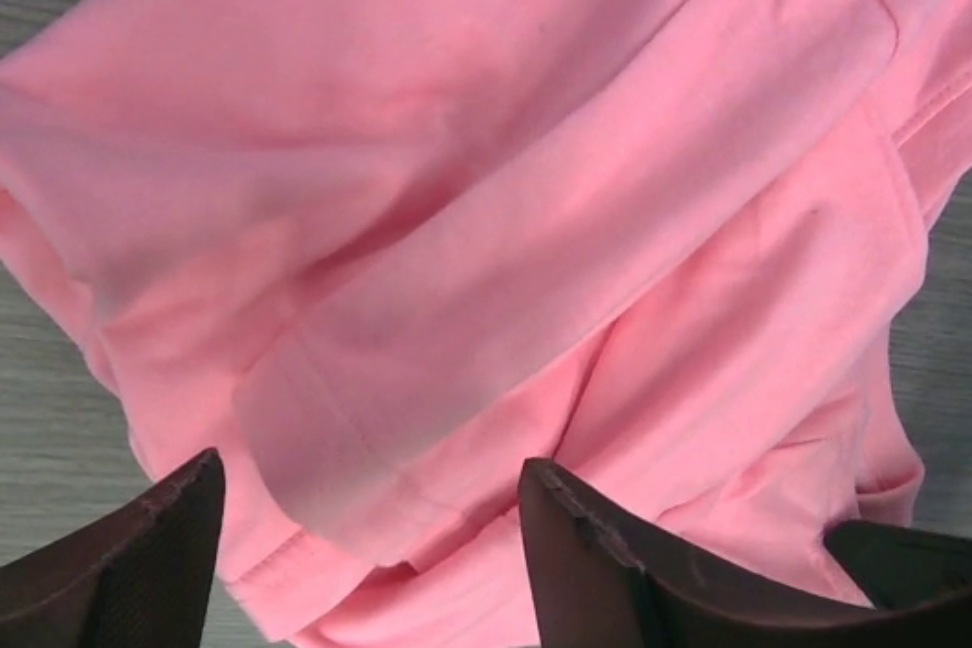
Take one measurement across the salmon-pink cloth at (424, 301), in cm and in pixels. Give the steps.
Actual span ≈ 22.4 cm
Edge pixels: (35, 301), (906, 301)
Apparent span = 906 - 35 = 871 px
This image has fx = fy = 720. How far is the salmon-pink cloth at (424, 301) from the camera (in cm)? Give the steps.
Distance = focal length * actual span / apparent span = 720 * 22.4 / 871 = 18.5 cm
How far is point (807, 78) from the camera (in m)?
0.175
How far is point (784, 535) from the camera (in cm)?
24.1
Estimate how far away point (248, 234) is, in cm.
17.5
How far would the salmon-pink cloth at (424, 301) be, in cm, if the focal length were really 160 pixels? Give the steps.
Distance = focal length * actual span / apparent span = 160 * 22.4 / 871 = 4.1 cm
